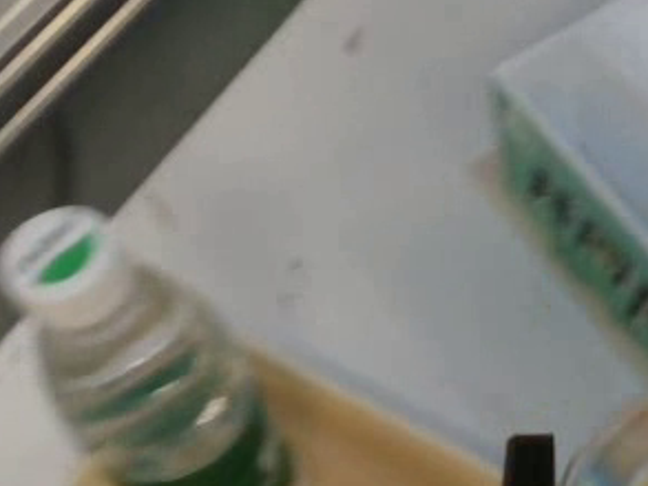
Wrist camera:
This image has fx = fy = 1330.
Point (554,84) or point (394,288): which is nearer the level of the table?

Point (394,288).

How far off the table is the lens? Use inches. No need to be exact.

Around 19 inches.

